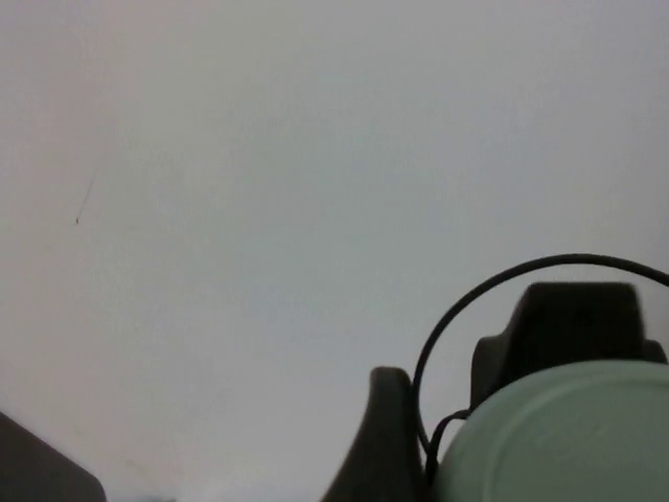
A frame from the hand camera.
(1) camera distance: the surface at 158,344 less than the surface at 9,162?
Solution: nope
(2) Distance of the surface at 279,91 from the lens?
Solution: It's about 22.4 inches away.
(3) Now find how far the surface at 217,225 is from the surface at 258,327.
Solution: Close to 5.4 inches.
